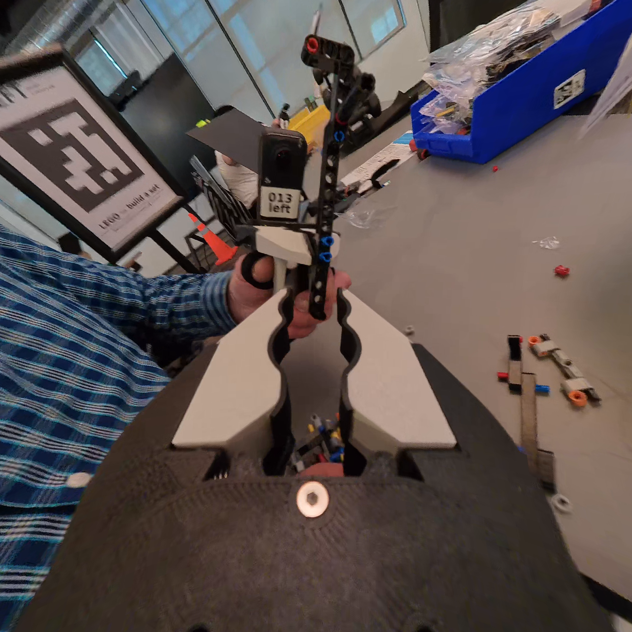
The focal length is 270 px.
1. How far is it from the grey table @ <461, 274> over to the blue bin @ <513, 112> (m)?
Estimated: 0.292 m.
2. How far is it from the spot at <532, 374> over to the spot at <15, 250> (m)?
Estimated: 0.505 m.
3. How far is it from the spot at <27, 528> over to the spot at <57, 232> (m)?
Estimated: 5.297 m.
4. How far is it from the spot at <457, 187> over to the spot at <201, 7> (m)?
Estimated: 5.195 m.
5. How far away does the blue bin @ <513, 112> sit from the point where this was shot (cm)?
It's about 39.4 cm away.
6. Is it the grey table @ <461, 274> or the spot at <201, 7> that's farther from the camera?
Probably the spot at <201, 7>.
